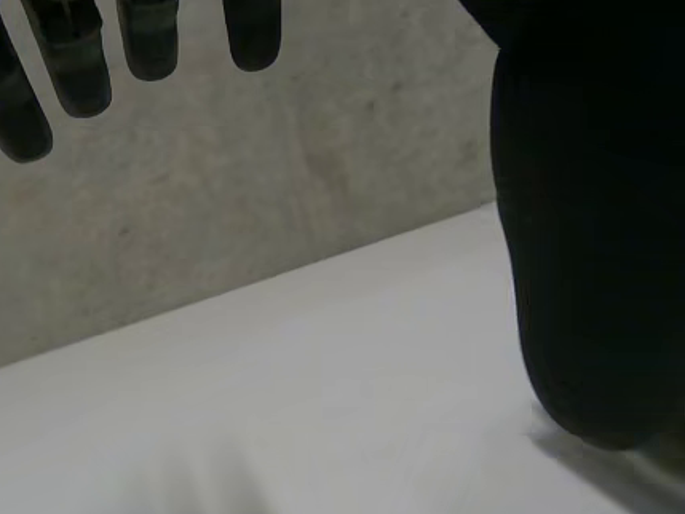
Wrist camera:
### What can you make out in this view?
I can see dark gripper fingers, a big black rounded shape, a smooth white surface and a mottled grey-brown area.

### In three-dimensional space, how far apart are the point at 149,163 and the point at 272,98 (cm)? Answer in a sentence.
The Euclidean distance from the point at 149,163 to the point at 272,98 measures 15.2 cm.

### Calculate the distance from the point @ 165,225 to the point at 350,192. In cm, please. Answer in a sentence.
distance from the point @ 165,225 to the point at 350,192 is roughly 21.8 cm

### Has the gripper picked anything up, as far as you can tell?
I can't see anything clearly held in the gripper, though its dark parts hide some of the view.

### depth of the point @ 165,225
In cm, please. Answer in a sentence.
The distance from the camera to the point @ 165,225 is 67.4 cm.

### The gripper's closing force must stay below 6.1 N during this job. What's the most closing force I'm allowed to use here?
Below 6.1 N

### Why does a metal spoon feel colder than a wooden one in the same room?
Metal conducts heat away from your hand faster than wood does, so it feels colder.

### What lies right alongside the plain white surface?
A mottled grey-brown surface lies next to it, meeting it along a straight slanted edge.

